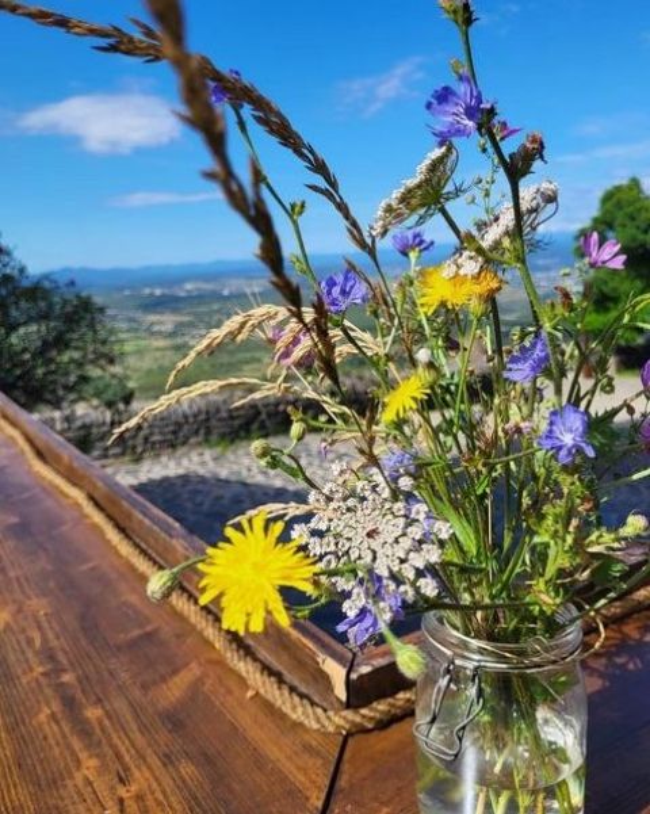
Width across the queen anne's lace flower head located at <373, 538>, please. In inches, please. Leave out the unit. 2.8
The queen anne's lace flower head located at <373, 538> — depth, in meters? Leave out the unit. 0.592
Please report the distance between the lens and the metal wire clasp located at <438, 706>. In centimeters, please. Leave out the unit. 60.4
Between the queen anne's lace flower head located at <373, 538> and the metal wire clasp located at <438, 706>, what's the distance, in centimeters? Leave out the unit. 8.6
